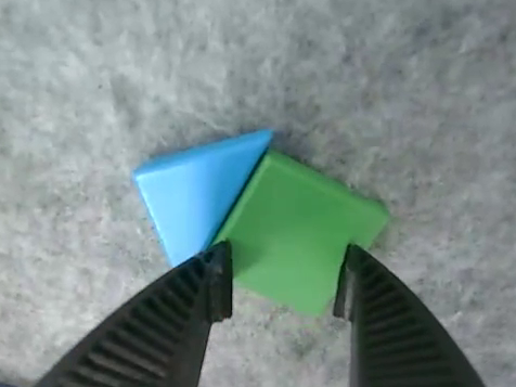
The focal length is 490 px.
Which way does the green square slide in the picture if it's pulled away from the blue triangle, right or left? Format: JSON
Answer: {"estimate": "right"}
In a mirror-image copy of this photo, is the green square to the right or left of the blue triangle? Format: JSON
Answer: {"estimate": "left"}
